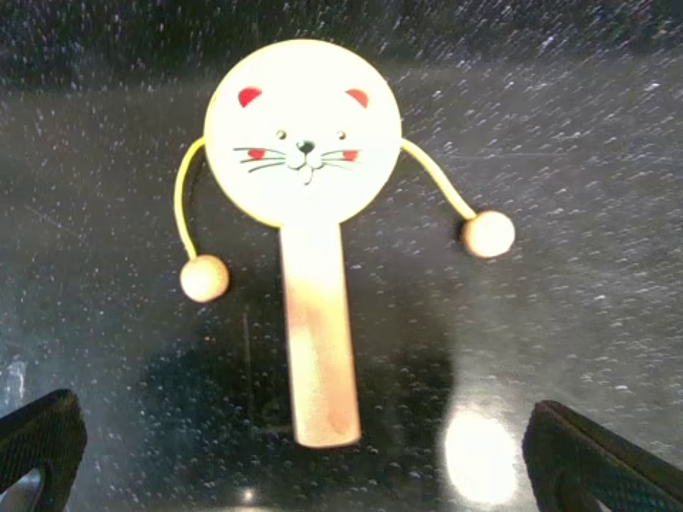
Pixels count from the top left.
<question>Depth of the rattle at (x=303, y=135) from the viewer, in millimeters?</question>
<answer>Roughly 116 millimeters.</answer>
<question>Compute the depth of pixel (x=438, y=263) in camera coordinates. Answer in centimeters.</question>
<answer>Roughly 13.4 centimeters.</answer>
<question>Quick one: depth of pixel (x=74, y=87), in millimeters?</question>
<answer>Roughly 127 millimeters.</answer>
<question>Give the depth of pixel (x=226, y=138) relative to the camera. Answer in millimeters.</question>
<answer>Roughly 114 millimeters.</answer>
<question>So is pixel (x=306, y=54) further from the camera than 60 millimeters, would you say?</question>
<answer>Yes.</answer>
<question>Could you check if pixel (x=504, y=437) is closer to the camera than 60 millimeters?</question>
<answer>No.</answer>
